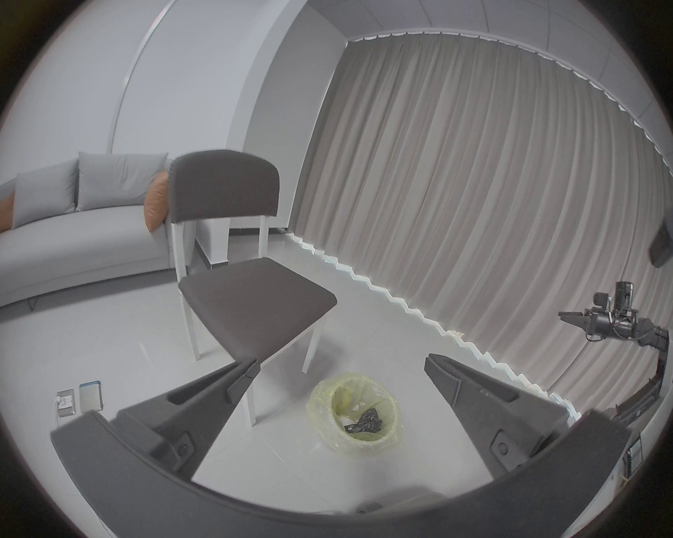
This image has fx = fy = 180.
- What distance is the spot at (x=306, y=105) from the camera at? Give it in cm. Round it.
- Approximately 167 cm.
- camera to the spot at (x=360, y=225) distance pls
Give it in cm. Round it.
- Approximately 183 cm.
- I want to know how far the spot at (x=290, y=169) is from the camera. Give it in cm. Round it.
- Approximately 200 cm.
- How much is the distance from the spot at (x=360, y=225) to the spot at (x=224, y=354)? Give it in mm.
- Approximately 1591 mm.
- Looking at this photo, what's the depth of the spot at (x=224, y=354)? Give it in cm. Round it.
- Approximately 71 cm.
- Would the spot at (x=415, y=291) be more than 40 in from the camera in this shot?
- Yes.
